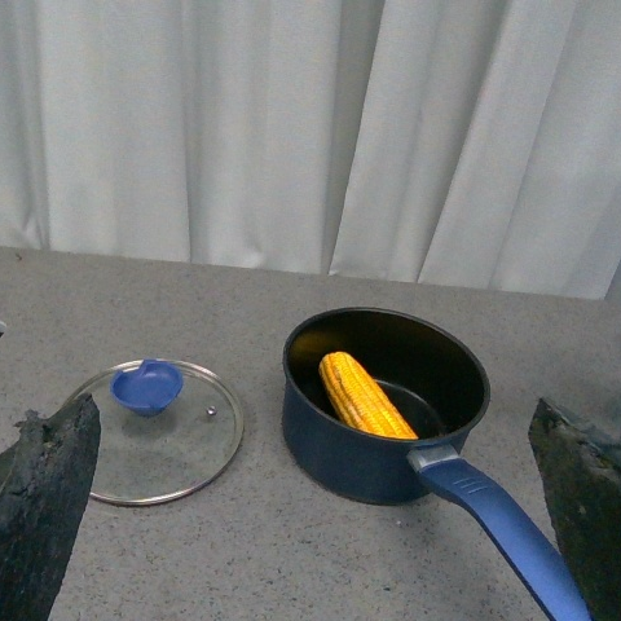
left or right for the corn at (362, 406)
right

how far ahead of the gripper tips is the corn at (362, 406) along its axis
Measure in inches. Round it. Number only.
10

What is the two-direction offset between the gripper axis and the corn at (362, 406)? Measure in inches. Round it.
right 3, down 8

